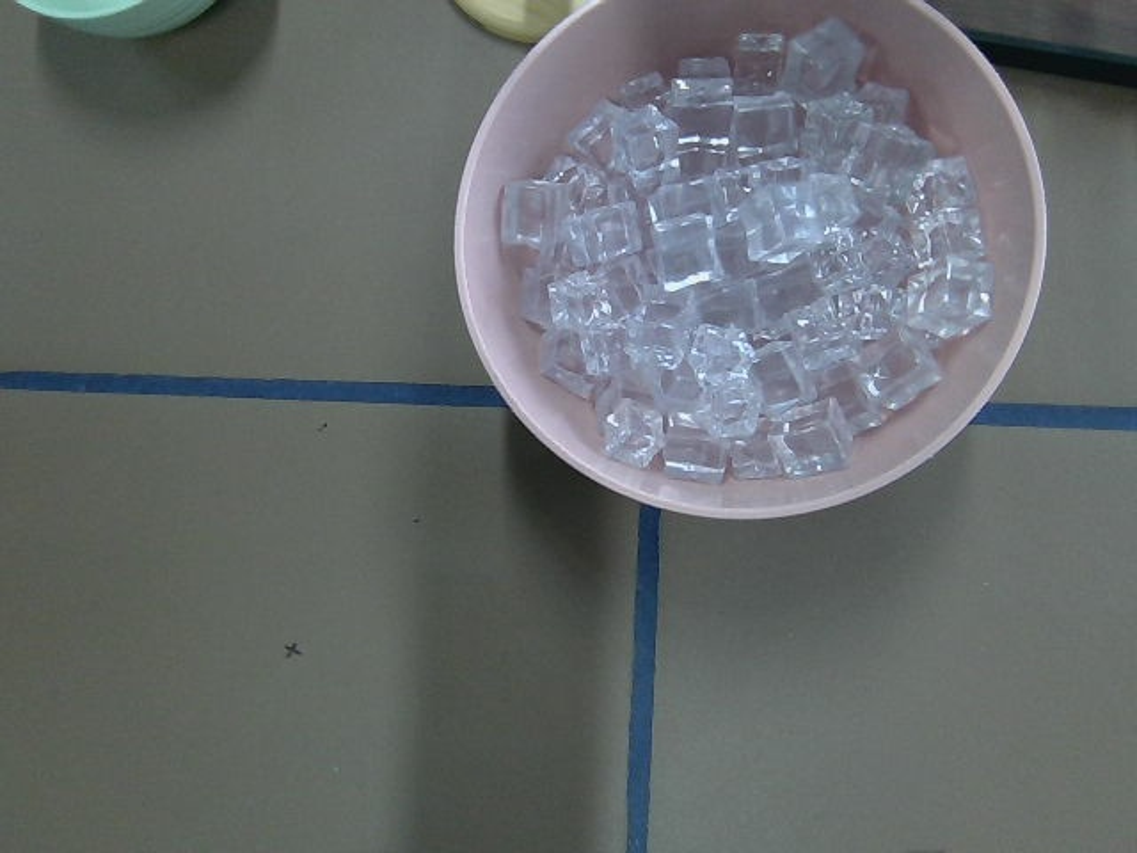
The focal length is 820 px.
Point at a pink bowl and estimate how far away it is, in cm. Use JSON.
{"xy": [617, 39], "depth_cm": 31.7}
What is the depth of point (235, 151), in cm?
42.0
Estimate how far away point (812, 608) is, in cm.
36.8
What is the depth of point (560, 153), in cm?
34.1
